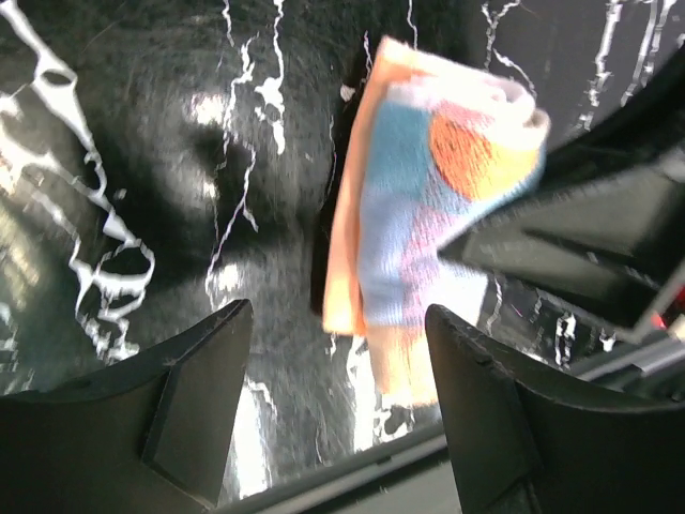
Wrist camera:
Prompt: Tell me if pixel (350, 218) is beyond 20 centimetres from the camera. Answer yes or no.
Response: no

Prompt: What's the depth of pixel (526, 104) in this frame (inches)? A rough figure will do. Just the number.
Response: 6

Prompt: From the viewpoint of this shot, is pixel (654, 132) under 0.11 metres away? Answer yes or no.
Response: no

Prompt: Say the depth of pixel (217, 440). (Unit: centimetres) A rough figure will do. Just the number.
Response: 11

